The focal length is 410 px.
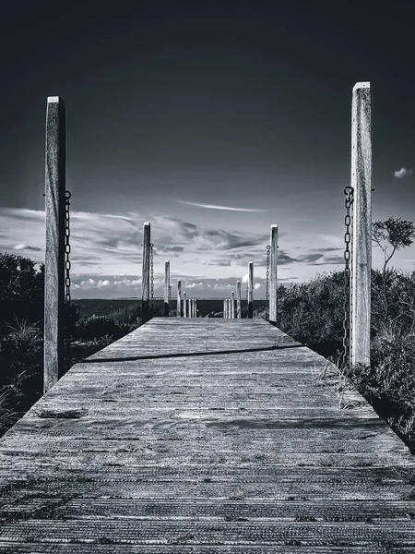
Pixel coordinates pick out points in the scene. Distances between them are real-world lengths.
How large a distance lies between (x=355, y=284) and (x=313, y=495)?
9.58 ft

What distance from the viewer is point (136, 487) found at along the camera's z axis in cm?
190

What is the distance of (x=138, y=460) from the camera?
2.18 m

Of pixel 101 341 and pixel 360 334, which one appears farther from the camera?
pixel 101 341

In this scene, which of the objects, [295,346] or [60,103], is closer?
[60,103]

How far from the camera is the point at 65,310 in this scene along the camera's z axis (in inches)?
178

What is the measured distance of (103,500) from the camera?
1.79 m

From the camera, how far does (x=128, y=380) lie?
12.5ft

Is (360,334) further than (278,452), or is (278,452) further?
(360,334)

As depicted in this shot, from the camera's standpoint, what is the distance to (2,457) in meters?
2.19

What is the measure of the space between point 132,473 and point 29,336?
8189mm

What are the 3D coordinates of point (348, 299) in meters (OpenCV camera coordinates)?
(1.58, 0.25, 4.65)

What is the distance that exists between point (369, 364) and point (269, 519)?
2918mm

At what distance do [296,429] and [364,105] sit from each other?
11.5ft

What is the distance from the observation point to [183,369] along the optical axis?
4328 millimetres

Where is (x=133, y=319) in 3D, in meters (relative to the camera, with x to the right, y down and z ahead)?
(-3.78, 2.14, 21.06)

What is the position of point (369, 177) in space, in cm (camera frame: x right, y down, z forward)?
(172, -105, 440)

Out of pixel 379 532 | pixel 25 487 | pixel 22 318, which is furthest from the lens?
pixel 22 318

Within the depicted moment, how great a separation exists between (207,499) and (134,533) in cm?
36

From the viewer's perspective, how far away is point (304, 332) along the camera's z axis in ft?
41.0

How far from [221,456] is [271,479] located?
34 cm

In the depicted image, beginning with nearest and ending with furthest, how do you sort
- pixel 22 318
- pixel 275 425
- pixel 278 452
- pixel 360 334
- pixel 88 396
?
pixel 278 452, pixel 275 425, pixel 88 396, pixel 360 334, pixel 22 318

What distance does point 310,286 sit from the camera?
15680 millimetres
